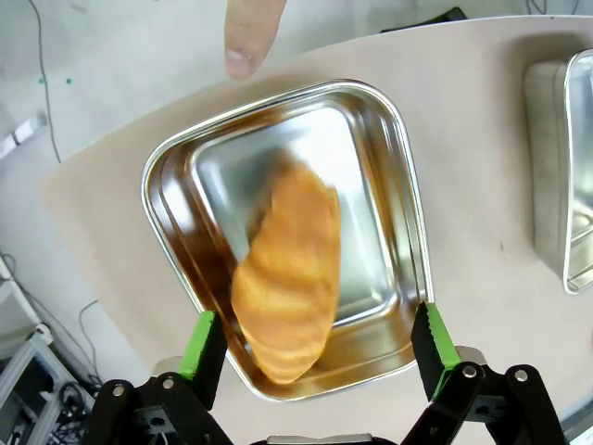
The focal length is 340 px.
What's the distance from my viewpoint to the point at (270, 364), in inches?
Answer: 7.4 in
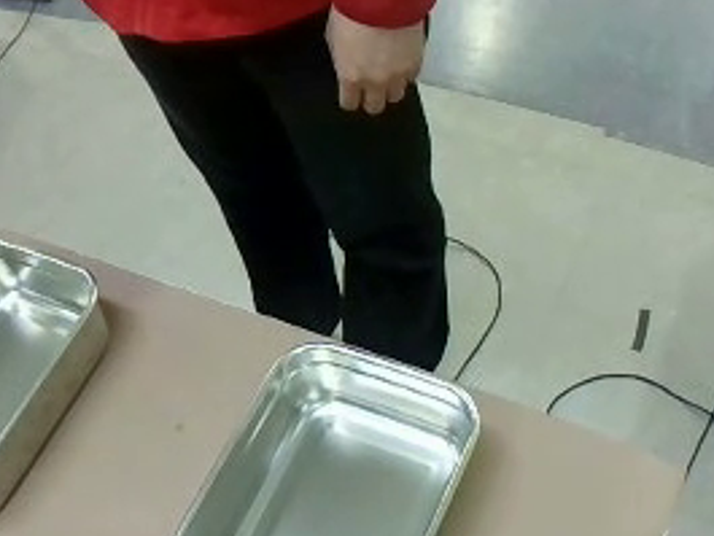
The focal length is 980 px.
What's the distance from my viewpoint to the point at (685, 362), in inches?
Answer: 63.3 in
